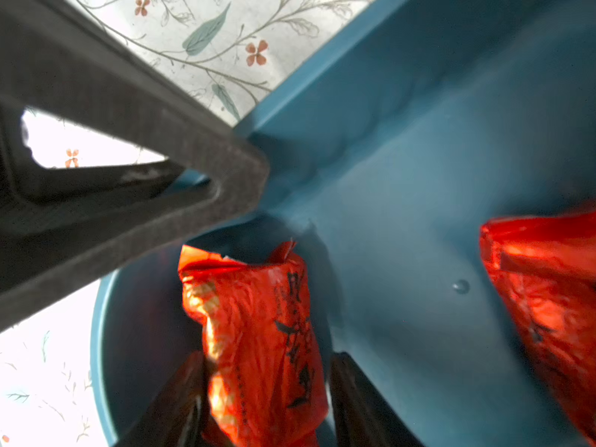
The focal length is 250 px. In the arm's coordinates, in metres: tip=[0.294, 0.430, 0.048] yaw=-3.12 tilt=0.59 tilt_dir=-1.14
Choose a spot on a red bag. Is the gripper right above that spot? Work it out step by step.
Red bag: pixel (247, 303)
Where the gripper would land: (272, 365)
Gap right in the image ≈ -0.005 m
Gap up in the image ≈ 0.024 m
Image right, in the arm's axes = (cos(yaw), sin(yaw)) = (cos(-3.12), sin(-3.12)) = (-1.000, -0.022)
Image up, in the arm's axes = (-sin(yaw), cos(yaw)) = (0.022, -1.000)
Move = gap right × image right + gap up × image up = -0.005 × (-1.000, -0.022) + 0.024 × (0.022, -1.000) = (0.006, -0.024) m
Target = tip + move = (0.294, 0.430) + (0.006, -0.024) = (0.300, 0.406) m
Length of the move = √(0.006² + (-0.024)²) = 0.025 m
Lined up (within 0.02 m)? 0.025 ≥ 0.02, so no
